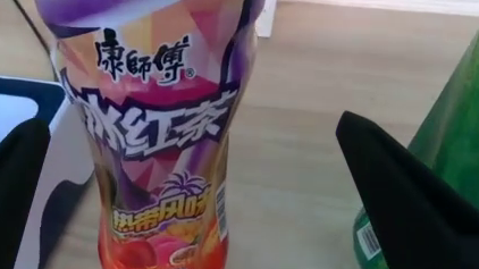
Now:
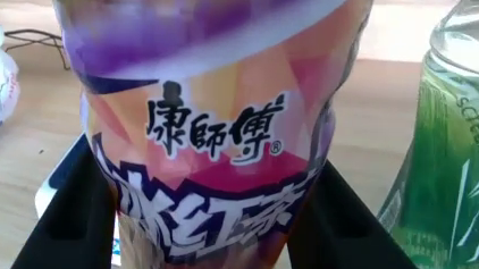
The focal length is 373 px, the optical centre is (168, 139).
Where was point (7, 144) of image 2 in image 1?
out of view
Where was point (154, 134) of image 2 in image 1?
moved
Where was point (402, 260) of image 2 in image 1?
on the gripper
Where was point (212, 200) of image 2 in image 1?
moved
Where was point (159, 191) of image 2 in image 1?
on the gripper
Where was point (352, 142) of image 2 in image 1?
[306, 103]
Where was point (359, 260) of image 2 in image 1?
on the gripper
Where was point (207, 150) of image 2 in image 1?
moved
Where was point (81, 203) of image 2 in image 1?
on the gripper
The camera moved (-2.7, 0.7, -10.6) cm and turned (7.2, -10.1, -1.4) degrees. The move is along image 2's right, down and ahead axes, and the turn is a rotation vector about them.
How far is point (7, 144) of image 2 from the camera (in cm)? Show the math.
Match in image 1: out of view, so can't triangulate
Depth ≈ 46.8 cm
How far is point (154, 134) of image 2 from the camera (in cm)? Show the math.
Match in image 1: it moved, so can't triangulate
Depth ≈ 7.0 cm
